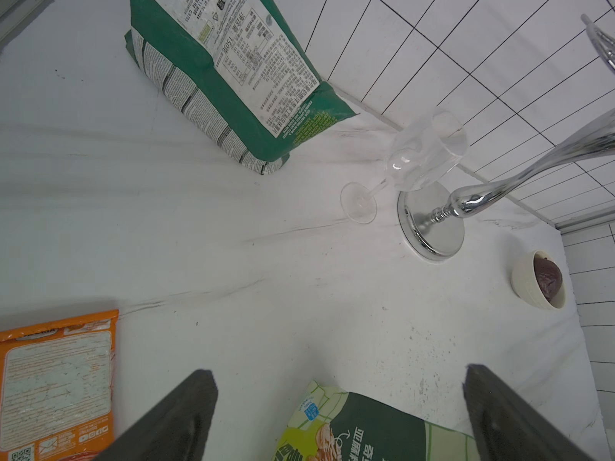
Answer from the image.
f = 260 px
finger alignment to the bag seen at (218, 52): 4 inches left and 5 inches up.
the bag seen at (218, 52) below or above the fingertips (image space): Above.
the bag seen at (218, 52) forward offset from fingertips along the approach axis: 10 inches.
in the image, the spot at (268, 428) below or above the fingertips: Below.
